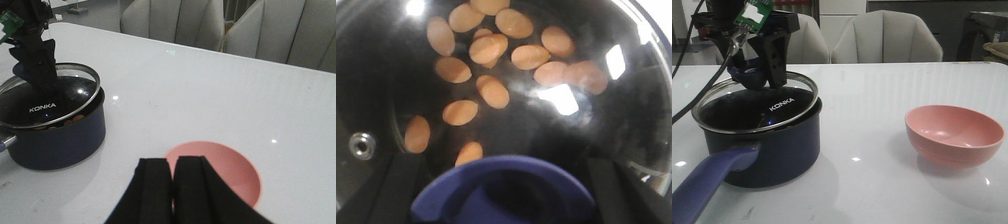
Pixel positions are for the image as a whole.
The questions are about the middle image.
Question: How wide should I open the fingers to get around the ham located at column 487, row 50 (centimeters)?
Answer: 1.9

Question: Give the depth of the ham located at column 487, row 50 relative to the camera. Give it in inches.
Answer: 8.6

